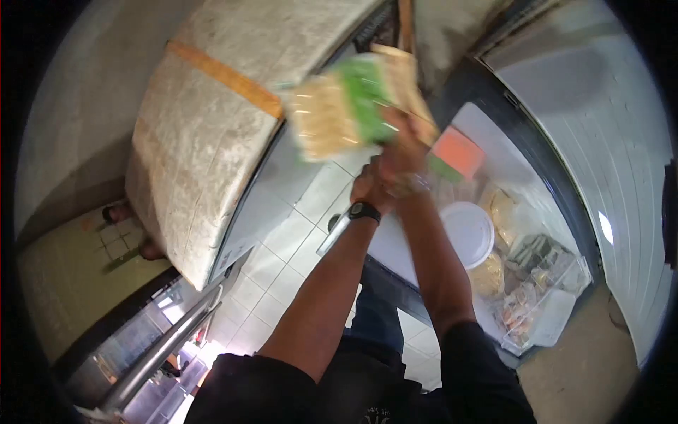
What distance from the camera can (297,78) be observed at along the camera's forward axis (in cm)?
36.6

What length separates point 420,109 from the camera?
0.887ft

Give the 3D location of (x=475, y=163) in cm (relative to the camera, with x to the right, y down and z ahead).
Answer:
(47.2, -18.1, 68.0)

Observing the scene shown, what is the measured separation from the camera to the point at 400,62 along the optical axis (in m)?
0.25

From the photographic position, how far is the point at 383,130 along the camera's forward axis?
0.29 metres

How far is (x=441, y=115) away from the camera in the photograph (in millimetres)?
433

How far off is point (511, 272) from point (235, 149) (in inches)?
49.07

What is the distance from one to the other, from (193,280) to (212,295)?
86.9 cm

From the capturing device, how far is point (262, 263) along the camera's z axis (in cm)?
149.6

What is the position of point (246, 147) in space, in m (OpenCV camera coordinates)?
(-0.216, -0.141, 0.419)

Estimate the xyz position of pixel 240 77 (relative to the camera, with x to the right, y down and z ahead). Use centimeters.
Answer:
(-23.3, -30.0, 37.0)

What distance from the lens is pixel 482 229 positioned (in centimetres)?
66.2

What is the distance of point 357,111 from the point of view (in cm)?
28.7

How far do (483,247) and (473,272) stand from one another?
0.24 metres

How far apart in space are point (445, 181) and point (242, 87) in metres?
0.82

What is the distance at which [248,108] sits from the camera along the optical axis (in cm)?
39.2
